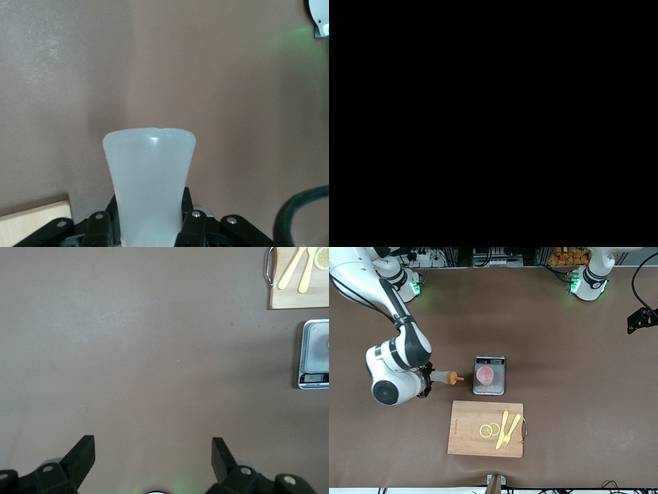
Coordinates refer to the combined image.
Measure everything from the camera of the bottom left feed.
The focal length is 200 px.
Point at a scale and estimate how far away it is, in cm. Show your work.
Location: (314, 353)
Opposite edges: (313, 320), (313, 389)
Apparent size = 389 - 320 = 69 px
Physical size ~ 20.4 cm
Distance = focal length * physical size / apparent size = 200 * 20.4 / 69 = 59.1 cm
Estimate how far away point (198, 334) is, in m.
0.587
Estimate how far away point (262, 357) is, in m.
0.599
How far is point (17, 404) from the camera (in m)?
0.641
